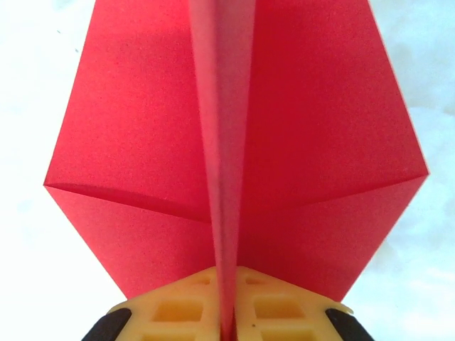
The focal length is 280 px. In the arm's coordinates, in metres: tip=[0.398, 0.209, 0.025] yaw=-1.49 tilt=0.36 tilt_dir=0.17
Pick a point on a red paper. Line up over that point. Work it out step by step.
Red paper: pixel (144, 192)
Spot straight below the gripper: (230, 260)
Offset right in the picture ≈ -0.029 m
Offset up in the picture ≈ 0.029 m
Picture right, in the arm's axes = (cos(yaw), sin(yaw)) = (cos(-1.49), sin(-1.49)) = (0.081, -0.997)
Picture up, in the arm's axes = (-sin(yaw), cos(yaw)) = (0.997, 0.081)
Move = offset right · picture right + offset up · picture up = -0.029 · (0.081, -0.997) + 0.029 · (0.997, 0.081) = (0.027, 0.031) m
Target = tip + move = (0.398, 0.209) + (0.027, 0.031) = (0.425, 0.240) m
Distance to move = √(0.027² + 0.031²) = 0.041 m
Already lined up (within 0.02 m)? 0.041 ≥ 0.02, so no
